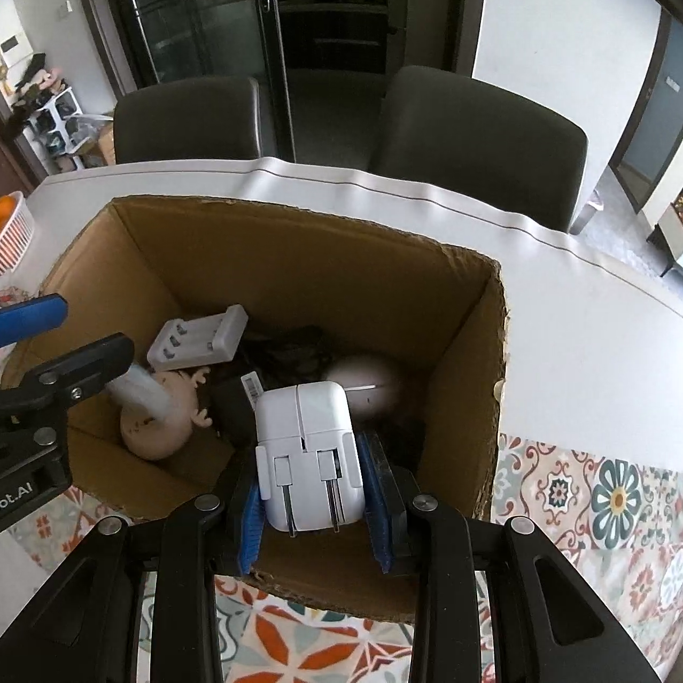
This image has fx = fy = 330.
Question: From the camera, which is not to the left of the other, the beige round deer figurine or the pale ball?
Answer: The pale ball

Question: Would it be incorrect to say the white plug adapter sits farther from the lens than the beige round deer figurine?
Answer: Yes

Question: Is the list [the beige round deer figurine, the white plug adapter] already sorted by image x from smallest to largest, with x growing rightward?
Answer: Yes

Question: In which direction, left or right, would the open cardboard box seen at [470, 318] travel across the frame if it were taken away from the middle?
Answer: Right

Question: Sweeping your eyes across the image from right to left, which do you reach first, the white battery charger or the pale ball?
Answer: The pale ball

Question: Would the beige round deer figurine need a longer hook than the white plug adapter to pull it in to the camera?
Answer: Yes

